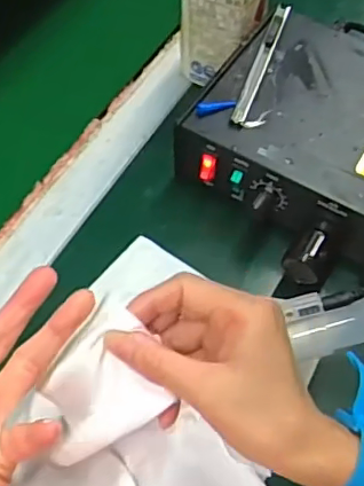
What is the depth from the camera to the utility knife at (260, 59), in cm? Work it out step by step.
Opposite edges: (290, 6), (243, 127)
Physical size across the view ≈ 9.2 cm
Size in pixels = √((290 − 243)² + (127 − 6)²) = 130 px
Focal length ≈ 640 px
Depth = focal length × physical size ÷ size in pixels = 640 × 9.2 ÷ 130 = 45.3 cm
